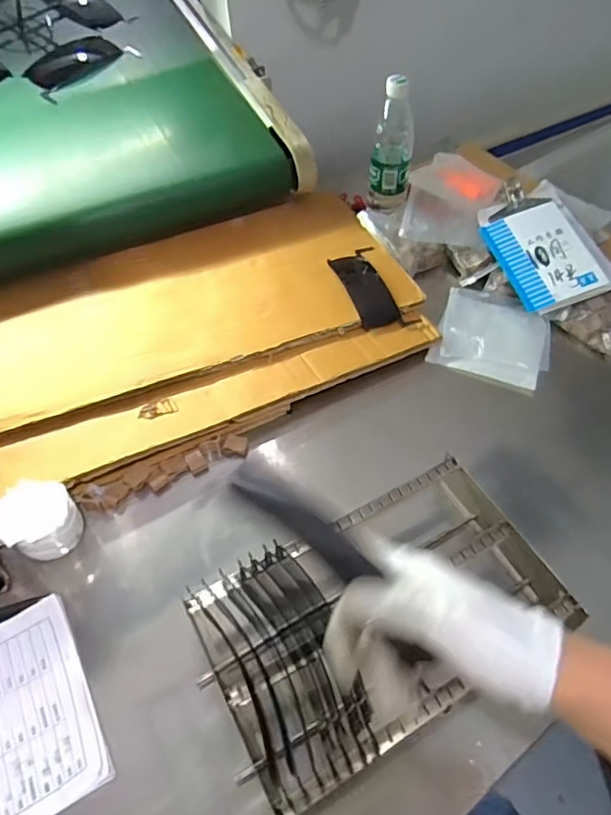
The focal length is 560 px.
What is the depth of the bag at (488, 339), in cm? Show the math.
Endpoints: (439, 322), (549, 357)
Real size ≈ 16.4 cm
Size in the image = √((549 − 439)² + (357 − 322)²) = 115 px
Distance = focal length × real size / size in the image = 560 × 16.4 / 115 = 79.9 cm
